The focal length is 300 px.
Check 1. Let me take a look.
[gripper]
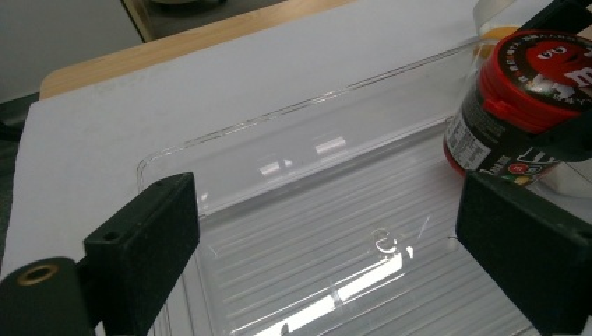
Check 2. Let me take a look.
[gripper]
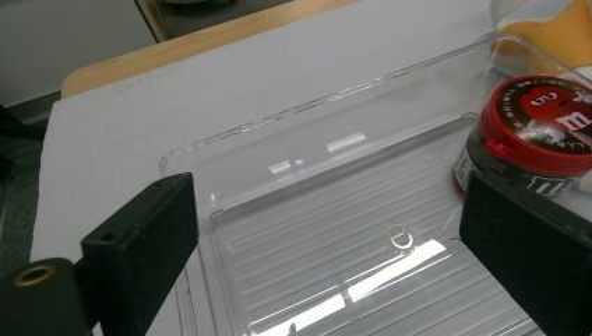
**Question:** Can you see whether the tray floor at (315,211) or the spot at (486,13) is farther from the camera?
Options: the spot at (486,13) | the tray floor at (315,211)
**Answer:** the spot at (486,13)

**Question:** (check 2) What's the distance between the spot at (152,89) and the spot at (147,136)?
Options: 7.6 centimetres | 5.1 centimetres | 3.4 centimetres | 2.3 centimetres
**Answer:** 7.6 centimetres

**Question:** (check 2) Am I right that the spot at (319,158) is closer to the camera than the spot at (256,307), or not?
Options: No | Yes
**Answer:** No

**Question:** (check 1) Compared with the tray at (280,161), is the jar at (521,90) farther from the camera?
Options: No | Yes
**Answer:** No

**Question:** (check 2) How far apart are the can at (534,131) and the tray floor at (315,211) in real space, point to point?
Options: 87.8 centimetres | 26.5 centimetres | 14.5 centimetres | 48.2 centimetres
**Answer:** 14.5 centimetres

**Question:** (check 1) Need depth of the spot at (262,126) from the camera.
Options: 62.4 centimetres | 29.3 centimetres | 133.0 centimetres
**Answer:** 29.3 centimetres

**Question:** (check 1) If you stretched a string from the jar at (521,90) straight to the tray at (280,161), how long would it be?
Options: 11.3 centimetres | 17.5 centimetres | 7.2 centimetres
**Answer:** 17.5 centimetres

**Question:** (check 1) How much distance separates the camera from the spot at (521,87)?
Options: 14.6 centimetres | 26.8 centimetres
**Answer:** 14.6 centimetres

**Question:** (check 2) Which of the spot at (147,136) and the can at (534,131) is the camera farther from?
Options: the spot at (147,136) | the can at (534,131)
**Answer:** the spot at (147,136)

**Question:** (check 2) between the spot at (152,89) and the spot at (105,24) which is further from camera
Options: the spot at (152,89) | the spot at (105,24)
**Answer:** the spot at (105,24)

